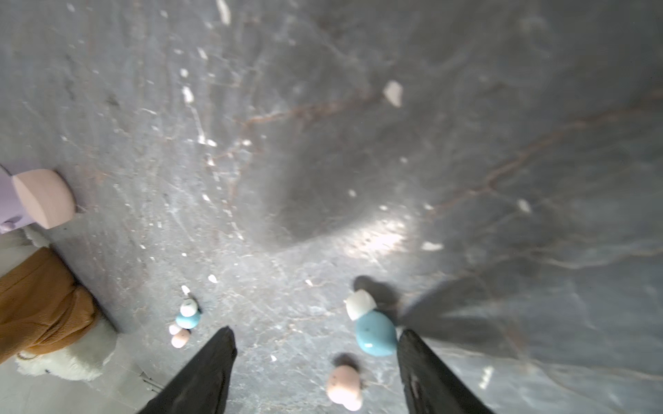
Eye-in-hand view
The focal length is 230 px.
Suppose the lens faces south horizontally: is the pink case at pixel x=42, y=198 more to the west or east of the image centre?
east
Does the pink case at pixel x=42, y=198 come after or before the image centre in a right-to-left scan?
after
